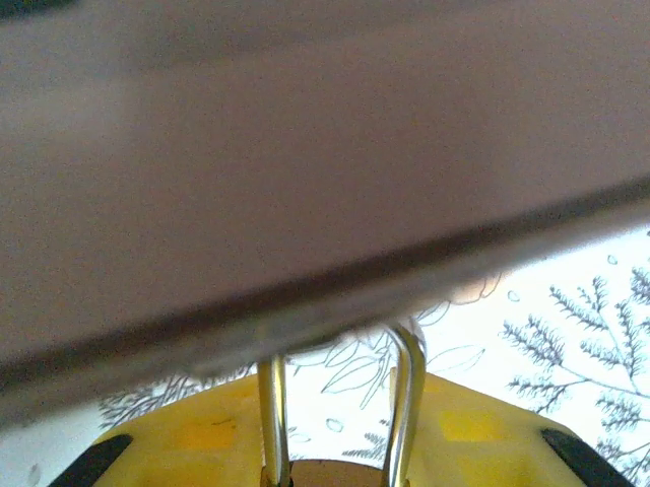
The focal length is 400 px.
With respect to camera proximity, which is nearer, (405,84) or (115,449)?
(115,449)

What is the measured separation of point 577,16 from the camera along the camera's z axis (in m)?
0.126

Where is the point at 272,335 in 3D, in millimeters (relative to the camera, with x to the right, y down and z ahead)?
(-15, 24, 105)

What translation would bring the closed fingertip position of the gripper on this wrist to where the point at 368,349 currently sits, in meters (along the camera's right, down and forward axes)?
(0.009, -0.004, 0.018)

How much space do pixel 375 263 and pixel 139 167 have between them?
67 millimetres

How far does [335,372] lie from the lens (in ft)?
0.363

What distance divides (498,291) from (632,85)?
0.082m

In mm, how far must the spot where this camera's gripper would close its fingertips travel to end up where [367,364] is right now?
21

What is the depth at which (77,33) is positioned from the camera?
98 millimetres

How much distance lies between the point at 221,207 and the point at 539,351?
0.106 metres

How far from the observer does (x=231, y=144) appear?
0.341ft

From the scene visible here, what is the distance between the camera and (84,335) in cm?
9.6

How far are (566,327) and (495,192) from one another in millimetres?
50

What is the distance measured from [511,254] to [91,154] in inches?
4.73

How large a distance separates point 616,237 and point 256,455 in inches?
5.06

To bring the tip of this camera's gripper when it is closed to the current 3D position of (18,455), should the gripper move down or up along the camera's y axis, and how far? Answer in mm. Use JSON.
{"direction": "down", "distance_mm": 17}

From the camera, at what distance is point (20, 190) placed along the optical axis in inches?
3.79

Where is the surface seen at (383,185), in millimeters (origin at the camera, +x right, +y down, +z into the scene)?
(15, -16, 110)

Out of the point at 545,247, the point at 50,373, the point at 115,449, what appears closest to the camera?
the point at 115,449

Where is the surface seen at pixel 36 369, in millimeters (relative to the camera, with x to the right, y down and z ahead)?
(-70, 30, 94)

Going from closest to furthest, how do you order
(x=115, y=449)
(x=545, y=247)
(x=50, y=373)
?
1. (x=115, y=449)
2. (x=50, y=373)
3. (x=545, y=247)

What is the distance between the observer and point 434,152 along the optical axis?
0.114 meters

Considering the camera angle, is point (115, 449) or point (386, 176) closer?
point (115, 449)

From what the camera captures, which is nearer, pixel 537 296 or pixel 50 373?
pixel 50 373

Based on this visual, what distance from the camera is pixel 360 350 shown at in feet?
0.366

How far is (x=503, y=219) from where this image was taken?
0.119m

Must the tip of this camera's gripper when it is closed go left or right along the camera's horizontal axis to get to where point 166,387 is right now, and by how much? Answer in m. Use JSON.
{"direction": "left", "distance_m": 0.044}
